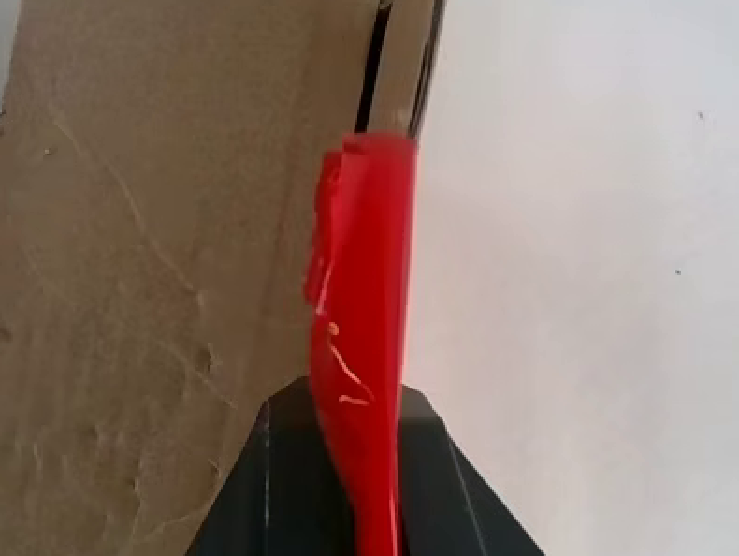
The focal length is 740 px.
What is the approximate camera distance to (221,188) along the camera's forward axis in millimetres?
108

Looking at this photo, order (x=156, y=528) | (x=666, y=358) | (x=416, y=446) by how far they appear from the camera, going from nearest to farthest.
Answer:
(x=416, y=446) → (x=156, y=528) → (x=666, y=358)

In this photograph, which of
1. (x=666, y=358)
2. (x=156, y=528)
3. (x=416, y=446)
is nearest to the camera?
(x=416, y=446)

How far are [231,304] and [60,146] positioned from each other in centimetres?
3.7

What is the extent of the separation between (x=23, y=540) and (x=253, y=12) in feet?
0.279

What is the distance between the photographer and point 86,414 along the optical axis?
4.11 inches

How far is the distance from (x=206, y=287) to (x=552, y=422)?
5.15 inches

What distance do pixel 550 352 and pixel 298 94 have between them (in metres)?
0.126

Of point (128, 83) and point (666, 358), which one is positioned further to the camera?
point (666, 358)

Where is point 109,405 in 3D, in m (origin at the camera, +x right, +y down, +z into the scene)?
(-0.038, 0.019, 0.104)

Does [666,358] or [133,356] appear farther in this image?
[666,358]

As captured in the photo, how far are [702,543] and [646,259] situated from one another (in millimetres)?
79

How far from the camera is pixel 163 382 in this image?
10.4cm

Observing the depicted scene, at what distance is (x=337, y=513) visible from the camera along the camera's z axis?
6.3cm

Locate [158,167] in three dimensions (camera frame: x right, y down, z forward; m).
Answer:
(-0.032, -0.016, 0.109)

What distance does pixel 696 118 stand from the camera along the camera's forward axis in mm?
221

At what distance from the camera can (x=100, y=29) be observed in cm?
11.2

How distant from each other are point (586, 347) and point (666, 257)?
34 mm

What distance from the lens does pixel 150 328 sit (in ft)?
0.346

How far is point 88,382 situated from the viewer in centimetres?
10.5

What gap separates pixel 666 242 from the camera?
0.215 m

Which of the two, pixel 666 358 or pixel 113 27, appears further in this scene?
pixel 666 358

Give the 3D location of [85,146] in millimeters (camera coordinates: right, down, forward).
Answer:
(-43, -20, 110)
